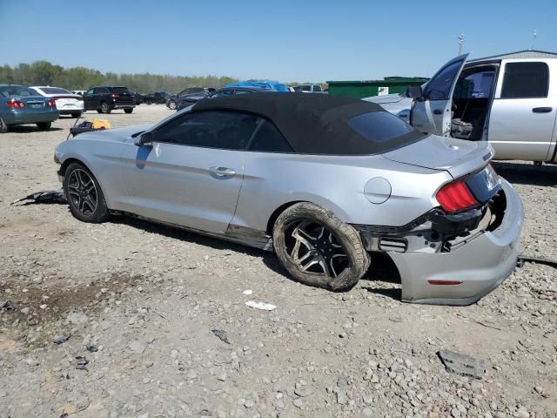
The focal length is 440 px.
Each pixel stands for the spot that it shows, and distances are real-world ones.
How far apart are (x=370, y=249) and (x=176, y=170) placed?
1946mm

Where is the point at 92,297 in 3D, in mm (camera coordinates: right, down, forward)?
(-1444, 687, 3432)

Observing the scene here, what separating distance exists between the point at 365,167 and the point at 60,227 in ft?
11.7

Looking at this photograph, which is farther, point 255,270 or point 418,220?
point 255,270

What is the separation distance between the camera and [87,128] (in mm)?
6945

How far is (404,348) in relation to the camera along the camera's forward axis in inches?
109

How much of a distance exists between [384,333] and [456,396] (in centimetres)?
65

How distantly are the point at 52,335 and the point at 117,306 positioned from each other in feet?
1.55

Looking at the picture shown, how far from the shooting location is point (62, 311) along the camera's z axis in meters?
3.24

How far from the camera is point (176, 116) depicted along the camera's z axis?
14.0 ft

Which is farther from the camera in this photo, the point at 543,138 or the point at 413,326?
the point at 543,138

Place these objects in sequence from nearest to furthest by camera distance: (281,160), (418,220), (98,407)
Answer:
(98,407), (418,220), (281,160)

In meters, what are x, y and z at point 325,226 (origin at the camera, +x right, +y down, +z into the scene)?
(0.35, 0.13, 3.29)

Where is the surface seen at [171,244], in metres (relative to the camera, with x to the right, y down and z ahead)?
(-1.08, 0.36, 4.45)

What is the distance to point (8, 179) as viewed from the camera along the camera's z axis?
7336mm

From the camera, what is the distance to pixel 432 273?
3025 mm

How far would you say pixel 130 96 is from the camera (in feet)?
81.6

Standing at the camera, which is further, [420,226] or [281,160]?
[281,160]

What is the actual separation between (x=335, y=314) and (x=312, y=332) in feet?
0.93

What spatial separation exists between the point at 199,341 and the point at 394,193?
1.63 metres

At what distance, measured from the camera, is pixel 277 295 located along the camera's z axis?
3.44 meters

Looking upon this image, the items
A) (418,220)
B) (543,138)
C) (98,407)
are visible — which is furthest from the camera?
(543,138)

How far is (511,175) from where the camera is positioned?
7781 mm
